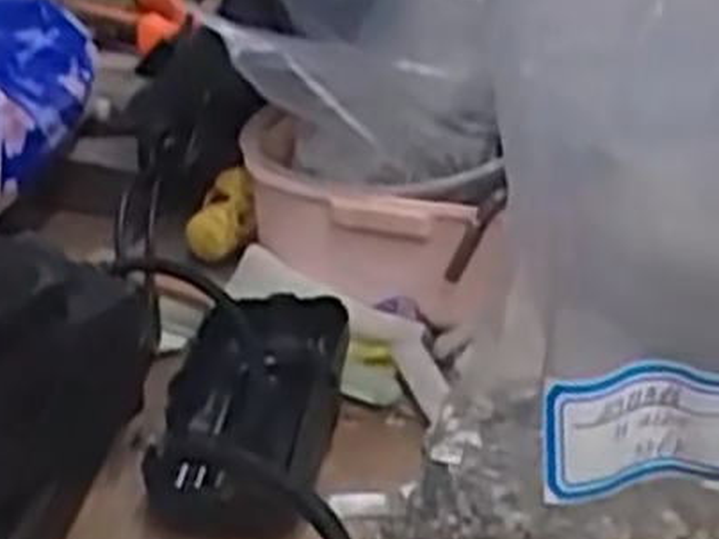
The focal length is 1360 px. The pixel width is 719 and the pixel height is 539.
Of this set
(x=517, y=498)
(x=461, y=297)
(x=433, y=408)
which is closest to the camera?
(x=517, y=498)

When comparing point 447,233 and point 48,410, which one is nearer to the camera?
point 48,410

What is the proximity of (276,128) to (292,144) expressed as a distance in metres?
0.01

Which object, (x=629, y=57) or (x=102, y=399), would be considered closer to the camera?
(x=102, y=399)

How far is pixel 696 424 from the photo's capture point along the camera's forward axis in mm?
350

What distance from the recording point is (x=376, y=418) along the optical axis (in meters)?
0.46

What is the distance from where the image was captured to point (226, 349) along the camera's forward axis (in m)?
0.47

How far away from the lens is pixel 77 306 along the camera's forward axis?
1.287 ft

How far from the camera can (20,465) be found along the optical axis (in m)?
0.38

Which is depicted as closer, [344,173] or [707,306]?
[707,306]

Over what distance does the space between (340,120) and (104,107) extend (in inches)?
7.52

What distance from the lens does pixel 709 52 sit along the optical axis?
50.6 centimetres

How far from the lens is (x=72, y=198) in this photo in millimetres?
600

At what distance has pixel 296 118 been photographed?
0.53m

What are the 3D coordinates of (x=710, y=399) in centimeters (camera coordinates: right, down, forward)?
(8.8, 3.2, 34.3)

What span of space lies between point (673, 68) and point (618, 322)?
0.14m

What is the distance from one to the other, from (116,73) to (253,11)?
228mm

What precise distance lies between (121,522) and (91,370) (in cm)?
5.2

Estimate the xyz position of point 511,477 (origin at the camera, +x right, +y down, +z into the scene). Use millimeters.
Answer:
(43, 58, 385)

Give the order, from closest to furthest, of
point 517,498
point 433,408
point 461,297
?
1. point 517,498
2. point 433,408
3. point 461,297

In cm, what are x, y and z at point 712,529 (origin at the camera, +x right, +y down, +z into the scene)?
(9.8, 7.2, 38.3)

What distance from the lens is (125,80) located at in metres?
0.74

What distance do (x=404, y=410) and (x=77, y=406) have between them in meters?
0.12
